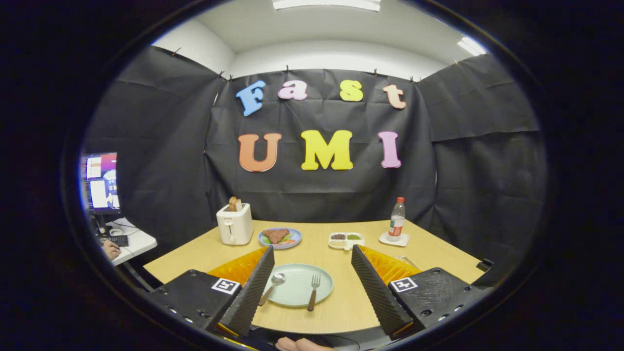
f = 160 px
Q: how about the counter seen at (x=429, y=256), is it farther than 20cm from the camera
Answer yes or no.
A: Yes
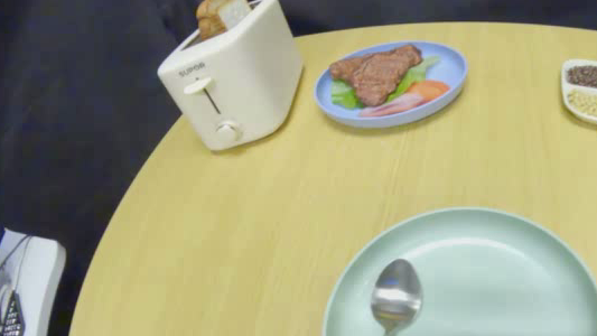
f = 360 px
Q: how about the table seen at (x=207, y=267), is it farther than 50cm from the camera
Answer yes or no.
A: No
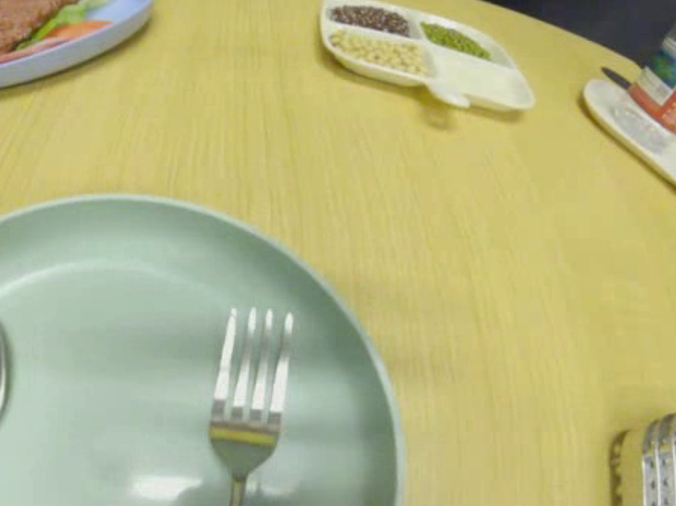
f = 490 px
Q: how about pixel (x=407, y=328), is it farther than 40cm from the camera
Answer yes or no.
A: No
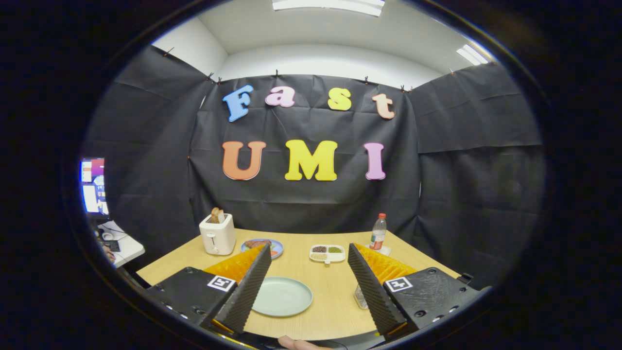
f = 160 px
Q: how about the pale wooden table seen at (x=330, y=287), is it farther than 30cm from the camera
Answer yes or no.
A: Yes
